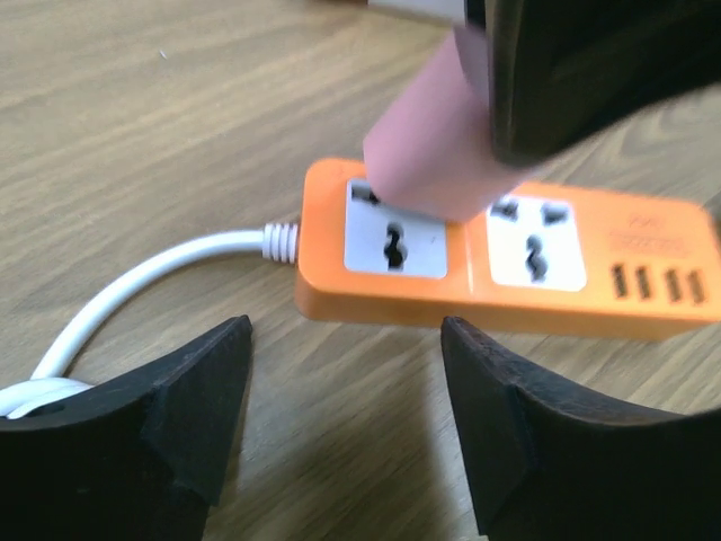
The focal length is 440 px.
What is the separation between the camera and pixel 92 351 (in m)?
0.144

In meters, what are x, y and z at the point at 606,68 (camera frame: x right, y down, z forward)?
(0.041, -0.035, 0.073)

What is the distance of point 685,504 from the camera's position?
0.046 meters

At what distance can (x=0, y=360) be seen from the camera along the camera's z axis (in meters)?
0.139

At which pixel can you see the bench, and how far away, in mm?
(170, 102), 183 mm

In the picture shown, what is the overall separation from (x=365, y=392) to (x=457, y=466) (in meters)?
0.040

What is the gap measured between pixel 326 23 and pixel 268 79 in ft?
0.153

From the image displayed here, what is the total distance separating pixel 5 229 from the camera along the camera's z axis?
15.3cm

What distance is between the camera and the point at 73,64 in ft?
0.593

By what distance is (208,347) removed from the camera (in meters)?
0.114

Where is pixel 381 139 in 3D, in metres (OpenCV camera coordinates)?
(0.005, -0.040, 0.127)

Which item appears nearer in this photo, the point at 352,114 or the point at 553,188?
the point at 553,188

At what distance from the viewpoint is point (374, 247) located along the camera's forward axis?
14.1 cm

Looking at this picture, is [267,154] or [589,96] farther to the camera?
[267,154]

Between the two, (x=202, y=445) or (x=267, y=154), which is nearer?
(x=202, y=445)

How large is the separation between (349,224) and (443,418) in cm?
7.6

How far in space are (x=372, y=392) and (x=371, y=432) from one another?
0.043 feet

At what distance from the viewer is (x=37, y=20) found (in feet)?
0.607
